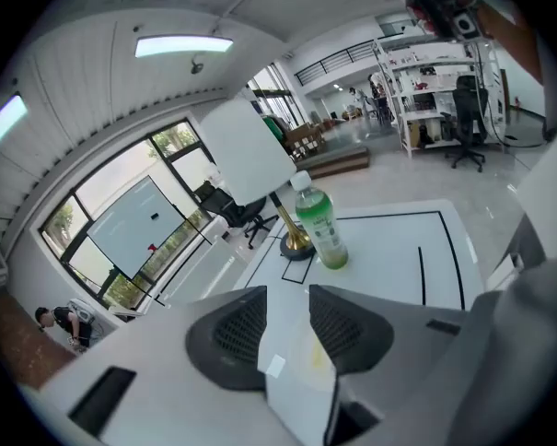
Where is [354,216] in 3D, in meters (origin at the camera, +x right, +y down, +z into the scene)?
(0.229, -0.020, 0.382)

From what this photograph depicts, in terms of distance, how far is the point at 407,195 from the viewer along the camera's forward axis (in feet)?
4.19

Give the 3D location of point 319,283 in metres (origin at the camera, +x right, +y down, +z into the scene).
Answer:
(0.092, 0.137, 0.292)

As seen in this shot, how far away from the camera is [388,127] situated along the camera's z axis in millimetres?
2356

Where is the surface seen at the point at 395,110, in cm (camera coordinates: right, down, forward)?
(206.7, -201.4, 156.1)

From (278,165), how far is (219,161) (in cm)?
10.9

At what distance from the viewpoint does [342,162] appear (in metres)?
2.50

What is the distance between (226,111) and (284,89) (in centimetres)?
792.0

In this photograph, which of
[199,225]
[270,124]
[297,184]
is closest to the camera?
[297,184]

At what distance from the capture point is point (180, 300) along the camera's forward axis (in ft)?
1.49

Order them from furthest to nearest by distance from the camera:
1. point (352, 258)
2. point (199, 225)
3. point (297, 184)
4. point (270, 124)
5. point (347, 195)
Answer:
point (270, 124), point (199, 225), point (347, 195), point (352, 258), point (297, 184)

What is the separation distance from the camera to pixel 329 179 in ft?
8.44

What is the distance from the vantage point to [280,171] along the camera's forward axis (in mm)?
243

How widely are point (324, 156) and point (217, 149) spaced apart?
3.27m

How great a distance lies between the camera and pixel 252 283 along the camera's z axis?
0.40 metres

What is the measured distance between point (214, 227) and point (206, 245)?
0.45 m

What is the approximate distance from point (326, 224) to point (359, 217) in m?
0.21

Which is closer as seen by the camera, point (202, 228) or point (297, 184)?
point (297, 184)

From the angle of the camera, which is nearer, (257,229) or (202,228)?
(257,229)

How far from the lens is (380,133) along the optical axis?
7.479ft

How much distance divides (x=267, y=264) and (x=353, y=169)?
2.62 metres

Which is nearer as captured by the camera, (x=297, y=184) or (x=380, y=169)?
(x=297, y=184)

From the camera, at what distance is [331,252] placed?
0.867 feet
